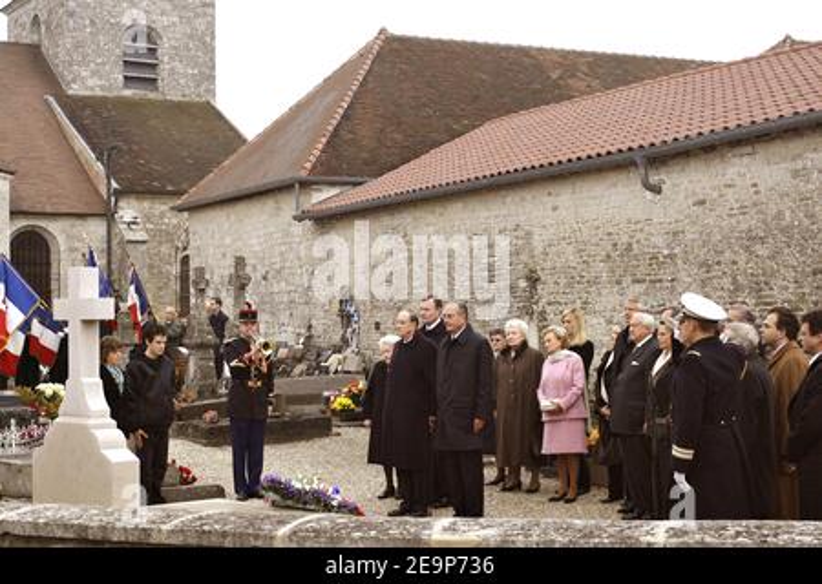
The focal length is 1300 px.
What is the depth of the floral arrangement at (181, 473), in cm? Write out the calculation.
Edges: (165, 477), (197, 477)
Physical span ≈ 25.8 cm
Span in pixels = 197 - 165 = 32 px
Distance from the camera = focal length * physical span / span in pixels = 1300 * 25.8 / 32 = 1048.1 cm
